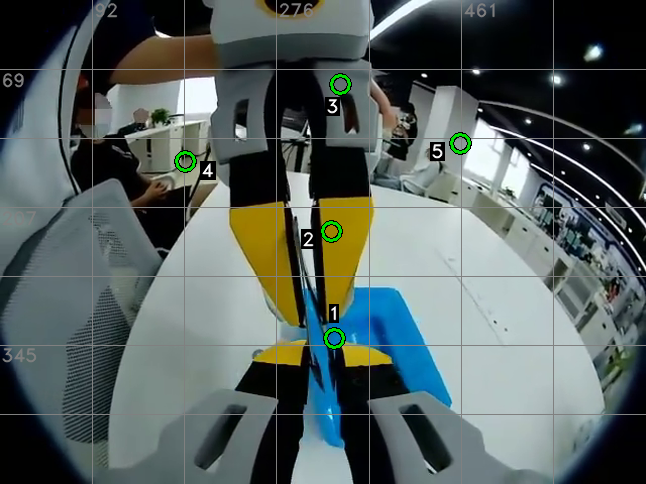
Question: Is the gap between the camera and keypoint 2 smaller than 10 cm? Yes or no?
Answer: Yes

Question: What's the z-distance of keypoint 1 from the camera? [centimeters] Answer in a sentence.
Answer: It's about 24.1 cm away.

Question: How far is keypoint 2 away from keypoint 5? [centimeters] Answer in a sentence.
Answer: The distance is about 473.3 cm.

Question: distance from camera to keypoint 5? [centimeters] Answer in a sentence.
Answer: It's about 332.8 cm away.

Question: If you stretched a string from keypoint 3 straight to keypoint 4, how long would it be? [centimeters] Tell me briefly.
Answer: roughly 412.4 cm

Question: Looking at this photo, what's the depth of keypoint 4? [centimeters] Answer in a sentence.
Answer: It's about 302.5 cm away.

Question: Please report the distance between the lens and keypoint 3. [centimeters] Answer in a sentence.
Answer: It's 8.0 cm away.

